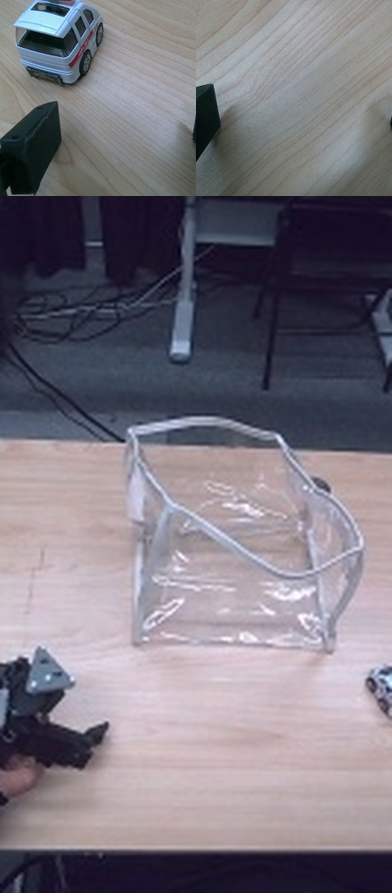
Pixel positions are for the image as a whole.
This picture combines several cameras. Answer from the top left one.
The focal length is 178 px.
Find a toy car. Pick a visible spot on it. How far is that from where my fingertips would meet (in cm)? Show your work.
Where the fingertips would meet: at (126, 111), depth: about 11.2 cm
Toy car: at (60, 38), depth: about 9.6 cm
Ahead = object depth - fingertip depth = 9.6 - 11.2 = -1.6 cm
Right of the fingertips: about -3.7 cm
Down from the fingertips: about -4.1 cm
Straight-line distance = sqrt(ahead^2 + right^2 + down^2) = sqrt((-1.6)^2 + (-3.7)^2 + (-4.1)^2) = 5.7 cm
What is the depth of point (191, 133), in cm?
10.4
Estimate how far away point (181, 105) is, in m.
0.113
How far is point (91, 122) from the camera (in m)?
0.107
